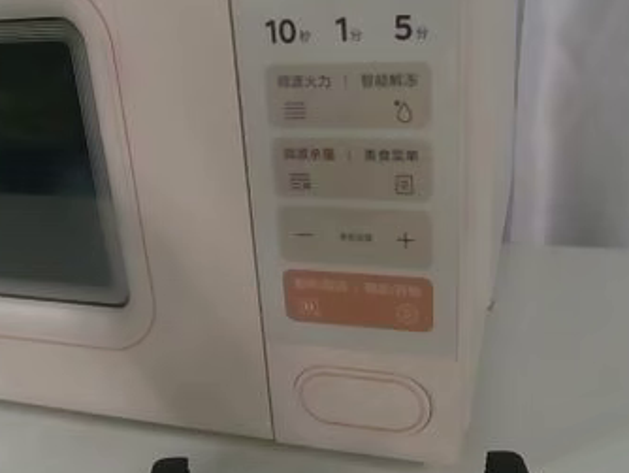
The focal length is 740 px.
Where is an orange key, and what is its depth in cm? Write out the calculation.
Pixel: (358, 304)
Endpoints: (285, 294), (431, 306)
Size in pixels = sqrt((431 - 285)^2 + (306 - 294)^2) = 146 px
Physical size: about 5.8 cm
Depth = focal length * physical size / size in pixels = 740 * 5.8 / 146 = 29.4 cm
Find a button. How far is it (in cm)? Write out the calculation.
Pixel: (362, 398)
Endpoints: (296, 390), (430, 408)
Size in pixels = sqrt((430 - 296)^2 + (408 - 390)^2) = 135 px
Physical size: about 5.6 cm
Depth = focal length * physical size / size in pixels = 740 * 5.6 / 135 = 30.7 cm
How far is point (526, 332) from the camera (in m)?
0.425
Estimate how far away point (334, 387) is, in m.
0.306
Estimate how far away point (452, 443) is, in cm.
30.3
